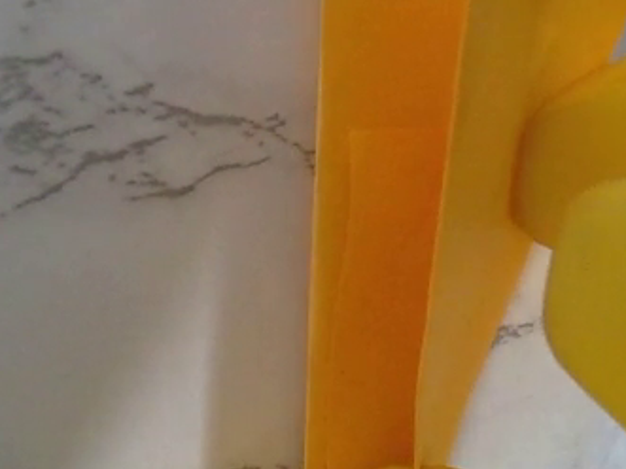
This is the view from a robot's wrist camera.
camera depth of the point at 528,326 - 10.4 cm
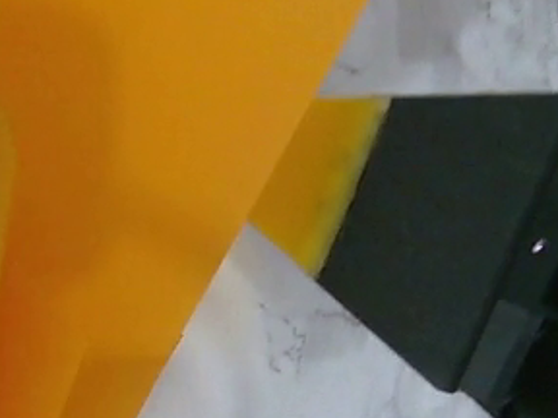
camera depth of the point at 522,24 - 32.2 cm
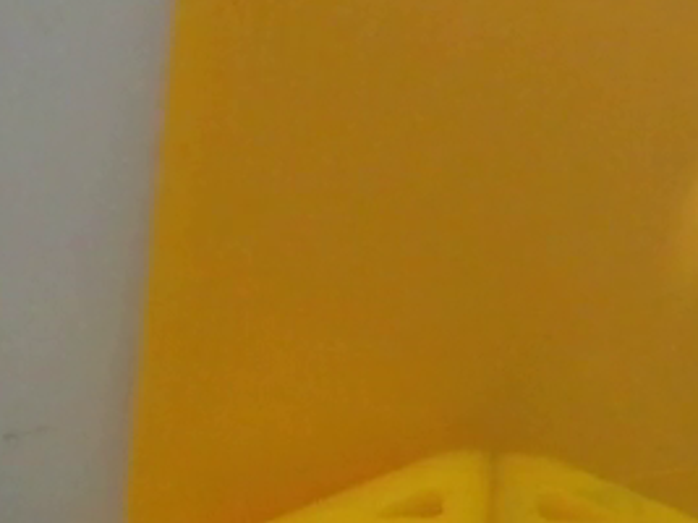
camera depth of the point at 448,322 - 8.9 cm
